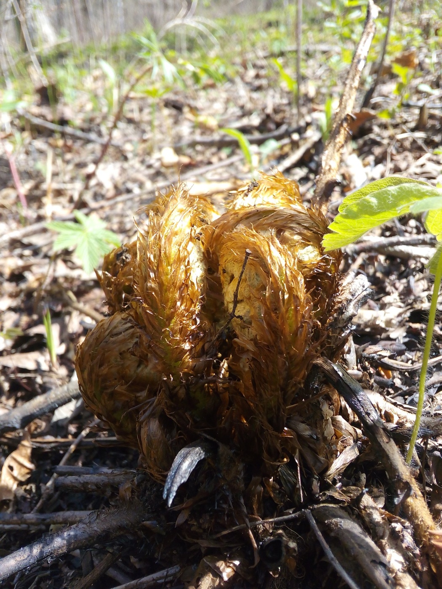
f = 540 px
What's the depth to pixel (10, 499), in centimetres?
27.1 cm.
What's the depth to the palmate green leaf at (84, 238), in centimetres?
34.3 cm.
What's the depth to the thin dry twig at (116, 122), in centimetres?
40.6 cm.
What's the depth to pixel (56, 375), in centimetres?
32.7 cm.
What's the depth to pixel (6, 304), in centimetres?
37.6 cm.
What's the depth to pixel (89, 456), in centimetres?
27.8 cm.
